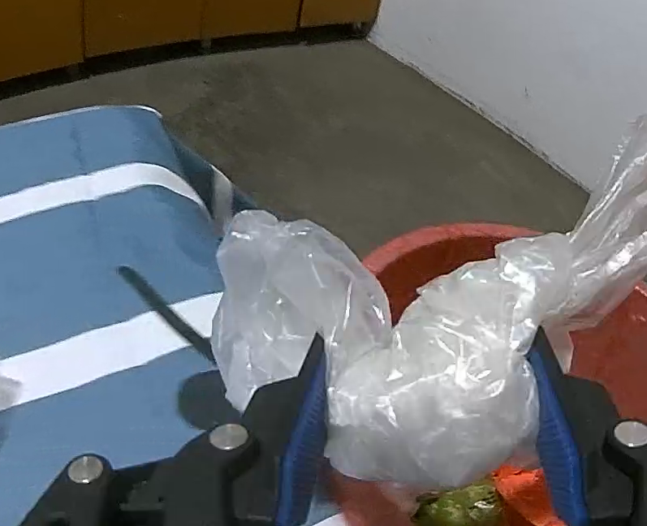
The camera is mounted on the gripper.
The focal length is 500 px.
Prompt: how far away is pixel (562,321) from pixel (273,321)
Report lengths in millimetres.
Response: I'd say 68 mm.

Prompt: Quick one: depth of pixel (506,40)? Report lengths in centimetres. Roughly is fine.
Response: Roughly 138 cm.

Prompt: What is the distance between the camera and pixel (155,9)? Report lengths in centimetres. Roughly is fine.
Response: I'd estimate 138 cm.

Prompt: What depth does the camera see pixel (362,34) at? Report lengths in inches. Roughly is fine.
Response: It's about 76 in away.

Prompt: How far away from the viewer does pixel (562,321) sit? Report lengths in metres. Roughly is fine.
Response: Roughly 0.11 m.

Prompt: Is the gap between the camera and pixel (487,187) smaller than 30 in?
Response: No.

